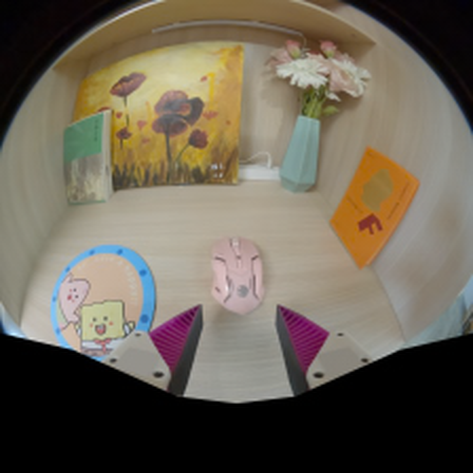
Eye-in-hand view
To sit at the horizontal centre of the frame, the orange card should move left.
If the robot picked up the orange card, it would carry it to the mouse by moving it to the left in the frame.
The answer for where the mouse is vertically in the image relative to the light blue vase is down.
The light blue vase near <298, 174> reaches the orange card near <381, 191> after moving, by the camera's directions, 9.1 cm right, 7.2 cm down and 17.7 cm back.
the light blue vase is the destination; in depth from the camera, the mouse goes farther
